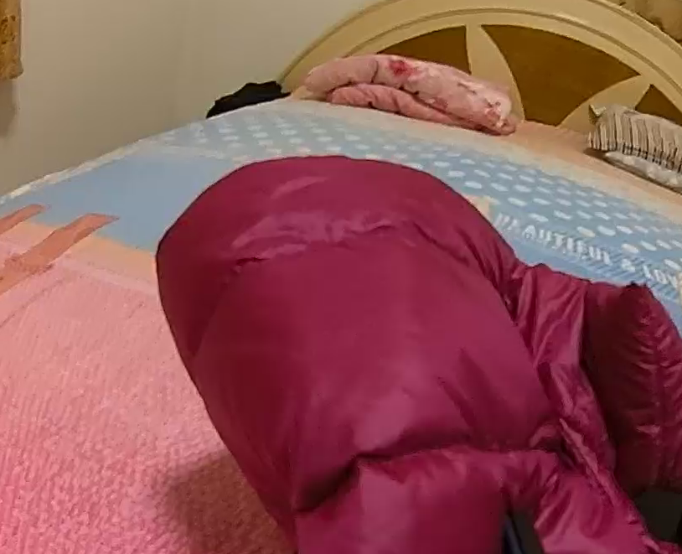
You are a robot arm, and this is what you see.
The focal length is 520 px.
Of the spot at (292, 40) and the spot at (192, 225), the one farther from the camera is the spot at (292, 40).
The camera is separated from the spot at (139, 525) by 20.2 centimeters.
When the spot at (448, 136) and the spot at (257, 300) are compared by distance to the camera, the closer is the spot at (257, 300).
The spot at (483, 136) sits 121.8 centimeters from the camera.
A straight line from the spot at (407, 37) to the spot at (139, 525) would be 182.7 centimeters long.
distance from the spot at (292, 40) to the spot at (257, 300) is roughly 201.6 centimeters
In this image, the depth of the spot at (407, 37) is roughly 170.9 centimeters.
